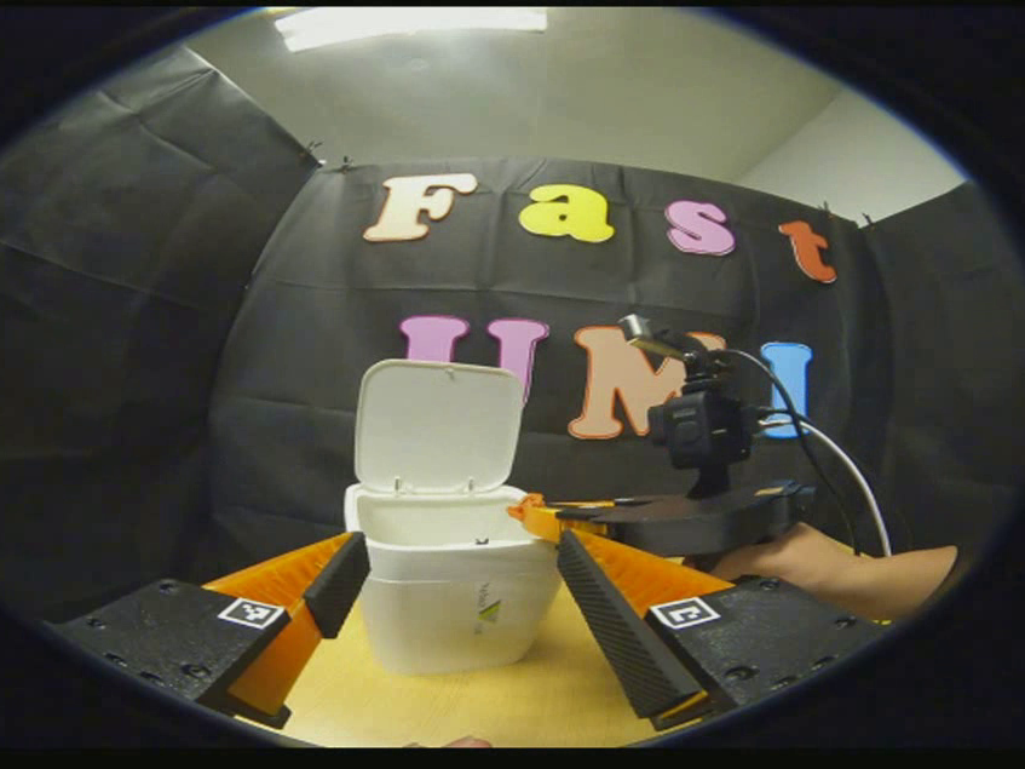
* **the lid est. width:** 19.4 cm.
